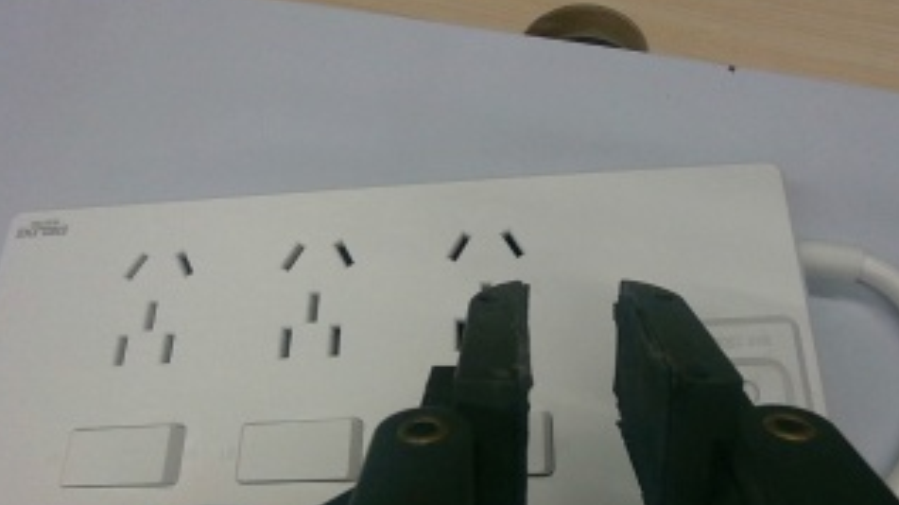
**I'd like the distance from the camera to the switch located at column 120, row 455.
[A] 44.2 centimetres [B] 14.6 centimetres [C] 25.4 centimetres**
[B]

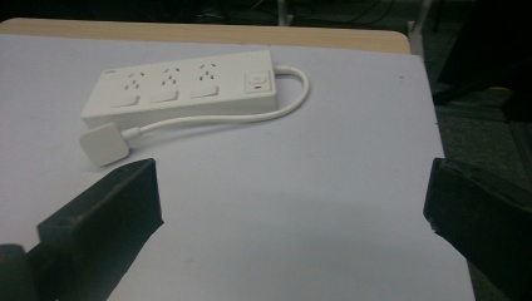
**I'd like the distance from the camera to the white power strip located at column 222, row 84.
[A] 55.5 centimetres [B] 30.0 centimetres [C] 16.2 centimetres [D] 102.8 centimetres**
[B]

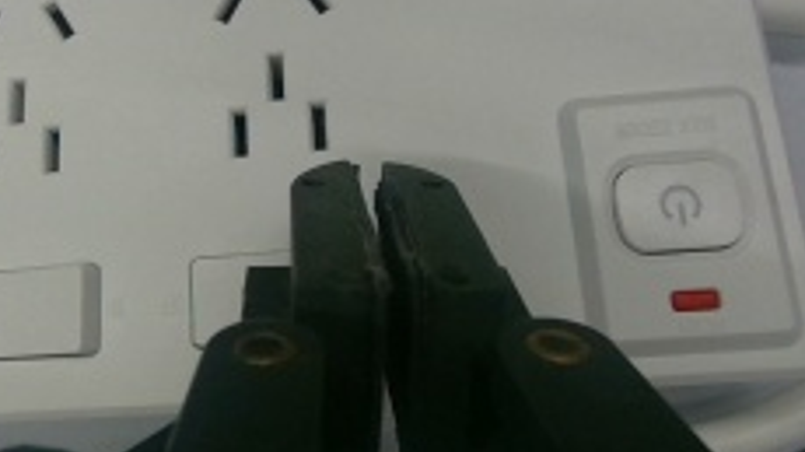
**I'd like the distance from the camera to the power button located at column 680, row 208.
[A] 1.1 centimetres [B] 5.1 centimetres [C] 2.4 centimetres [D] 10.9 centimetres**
[D]

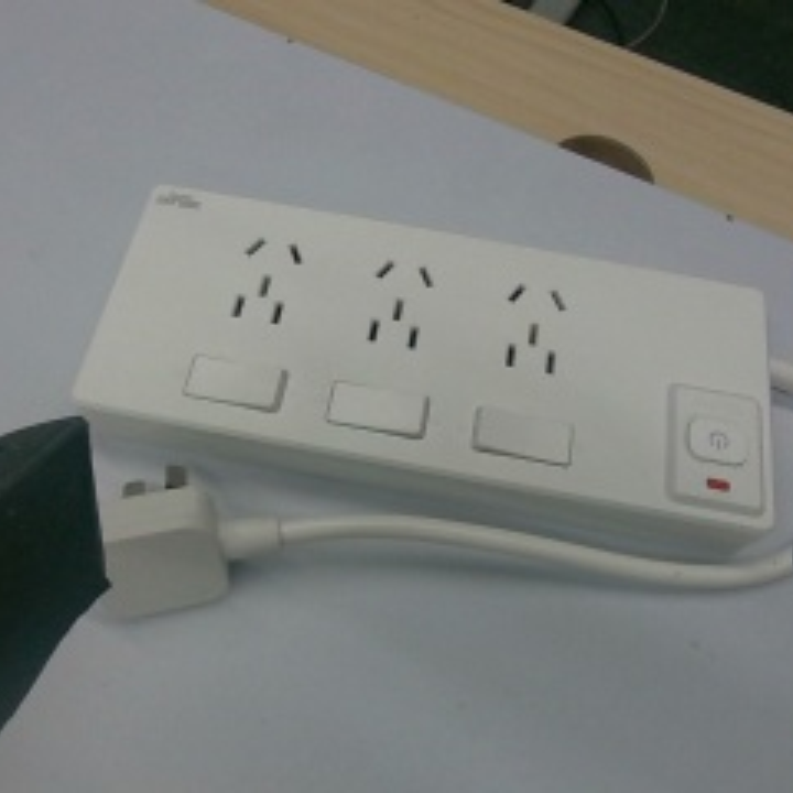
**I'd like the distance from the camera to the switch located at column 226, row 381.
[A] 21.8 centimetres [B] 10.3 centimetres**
[A]

